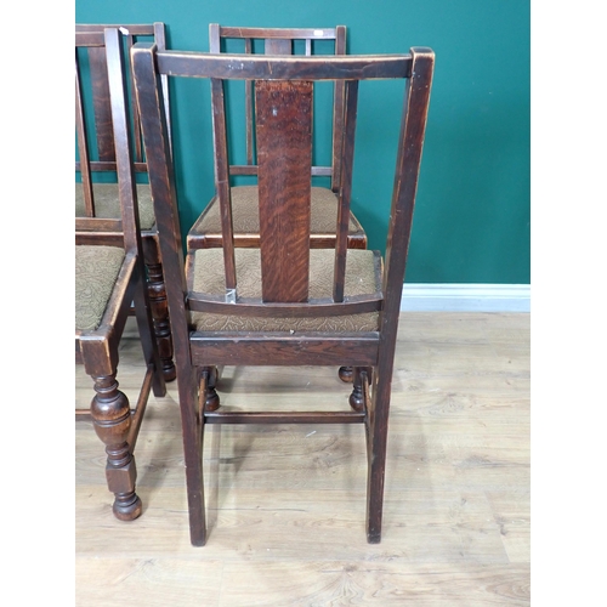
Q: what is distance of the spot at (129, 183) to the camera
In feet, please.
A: 5.8 ft.
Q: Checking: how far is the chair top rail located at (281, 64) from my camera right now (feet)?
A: 4.1 ft.
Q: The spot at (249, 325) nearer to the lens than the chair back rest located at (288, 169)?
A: No.
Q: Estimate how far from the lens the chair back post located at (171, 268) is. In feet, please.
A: 4.8 ft.
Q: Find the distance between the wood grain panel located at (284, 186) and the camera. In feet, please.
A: 4.4 ft.
